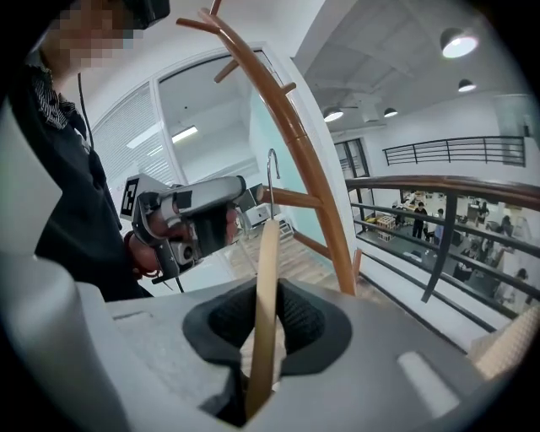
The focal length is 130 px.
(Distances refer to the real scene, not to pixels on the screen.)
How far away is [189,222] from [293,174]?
1393 millimetres

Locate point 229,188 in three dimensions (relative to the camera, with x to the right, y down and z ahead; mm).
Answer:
(-44, -29, 130)

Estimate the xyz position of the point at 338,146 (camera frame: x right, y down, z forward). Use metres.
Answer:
(2.920, -2.965, 4.665)

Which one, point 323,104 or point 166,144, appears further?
point 323,104

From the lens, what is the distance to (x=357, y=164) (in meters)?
4.96

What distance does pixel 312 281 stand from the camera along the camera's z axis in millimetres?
1425

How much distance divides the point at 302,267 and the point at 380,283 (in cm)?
101.4

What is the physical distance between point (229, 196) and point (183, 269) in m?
0.12

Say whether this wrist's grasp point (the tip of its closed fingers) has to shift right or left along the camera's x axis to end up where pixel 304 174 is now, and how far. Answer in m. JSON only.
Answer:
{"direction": "right", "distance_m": 0.053}

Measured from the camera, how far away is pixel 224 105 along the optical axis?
2.44m

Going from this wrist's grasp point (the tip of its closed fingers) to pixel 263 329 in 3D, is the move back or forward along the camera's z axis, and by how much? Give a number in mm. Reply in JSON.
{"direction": "back", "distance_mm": 29}

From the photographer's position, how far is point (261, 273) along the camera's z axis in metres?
0.10

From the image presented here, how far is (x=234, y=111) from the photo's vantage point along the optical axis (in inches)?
110.57

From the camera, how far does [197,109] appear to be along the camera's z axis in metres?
2.21

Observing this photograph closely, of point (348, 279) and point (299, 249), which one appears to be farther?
point (299, 249)

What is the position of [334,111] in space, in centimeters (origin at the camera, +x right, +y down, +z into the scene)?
(152.2, -246.7, 233.4)

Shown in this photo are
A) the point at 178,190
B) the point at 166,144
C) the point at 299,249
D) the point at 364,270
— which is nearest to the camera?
the point at 178,190

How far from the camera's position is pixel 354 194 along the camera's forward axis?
473.3 centimetres

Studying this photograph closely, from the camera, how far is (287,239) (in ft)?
8.94

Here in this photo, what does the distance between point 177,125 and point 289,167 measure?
10.463 feet

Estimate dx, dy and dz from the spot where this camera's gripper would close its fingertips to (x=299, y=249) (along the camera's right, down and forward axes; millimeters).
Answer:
(521, 544, 2093)

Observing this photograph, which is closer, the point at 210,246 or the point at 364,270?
the point at 210,246

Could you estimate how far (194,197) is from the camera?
0.12m

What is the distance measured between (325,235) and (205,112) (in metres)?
3.81

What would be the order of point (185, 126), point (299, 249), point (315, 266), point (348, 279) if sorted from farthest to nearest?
point (185, 126) → point (299, 249) → point (315, 266) → point (348, 279)

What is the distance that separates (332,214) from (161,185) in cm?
26.7

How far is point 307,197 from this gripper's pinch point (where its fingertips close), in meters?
0.11
